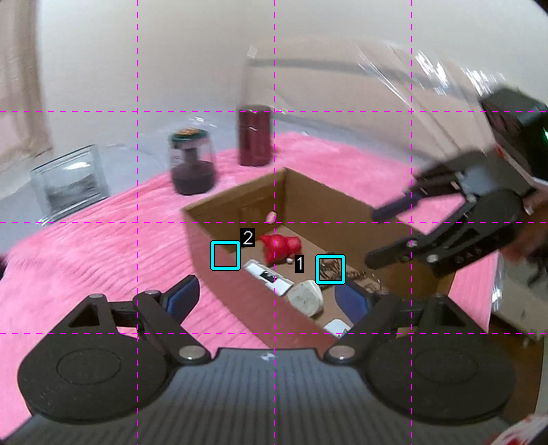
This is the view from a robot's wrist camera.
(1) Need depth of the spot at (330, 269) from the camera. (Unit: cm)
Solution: 42.1 cm
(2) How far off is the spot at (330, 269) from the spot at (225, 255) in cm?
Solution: 21.8 cm
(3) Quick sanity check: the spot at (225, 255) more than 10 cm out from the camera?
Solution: yes
